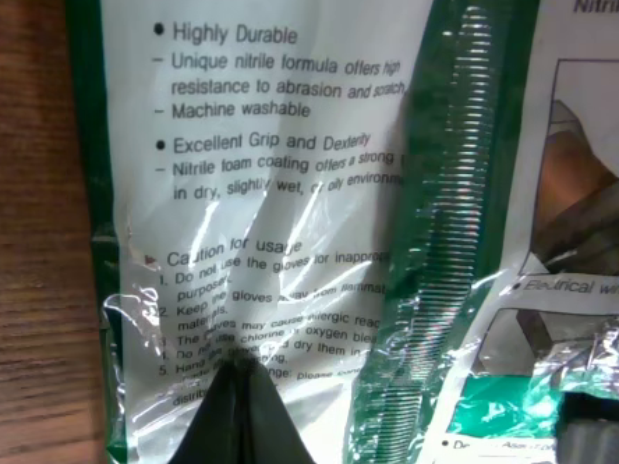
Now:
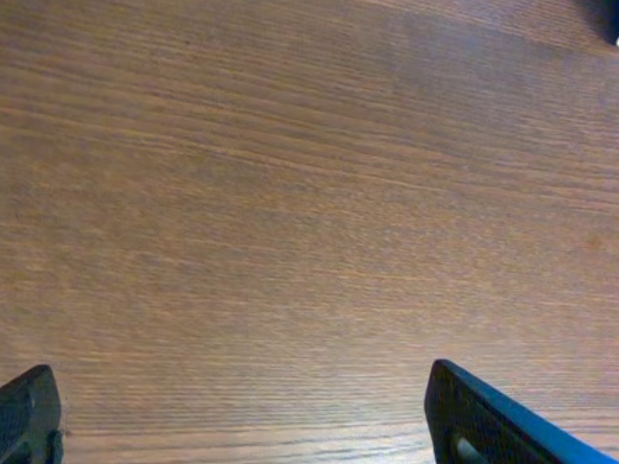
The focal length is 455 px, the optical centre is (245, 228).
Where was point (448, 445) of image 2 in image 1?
on the gripper
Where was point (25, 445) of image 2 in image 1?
on the gripper
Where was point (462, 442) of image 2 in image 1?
on the gripper
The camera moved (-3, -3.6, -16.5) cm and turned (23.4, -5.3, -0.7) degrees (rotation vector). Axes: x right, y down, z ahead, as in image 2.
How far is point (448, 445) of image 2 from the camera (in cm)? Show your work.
In image 1: it moves with the camera, so can't triangulate
Depth by eye ≈ 8.6 cm
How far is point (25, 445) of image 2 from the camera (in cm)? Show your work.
In image 1: it moves with the camera, so can't triangulate
Depth by eye ≈ 8.2 cm
